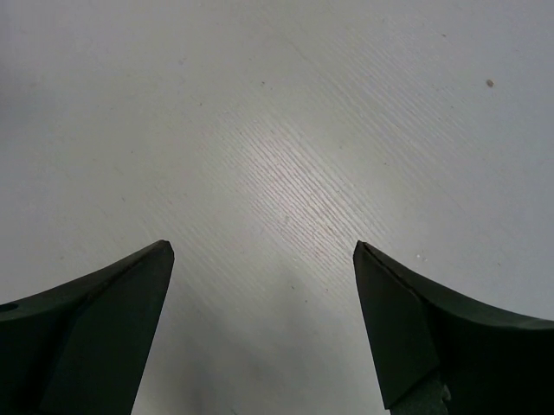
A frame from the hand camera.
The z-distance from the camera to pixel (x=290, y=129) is 27.0 centimetres.
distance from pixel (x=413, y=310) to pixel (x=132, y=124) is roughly 25.6 centimetres
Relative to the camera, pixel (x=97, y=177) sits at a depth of 26.4 centimetres.
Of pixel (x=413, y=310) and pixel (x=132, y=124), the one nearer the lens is pixel (x=413, y=310).
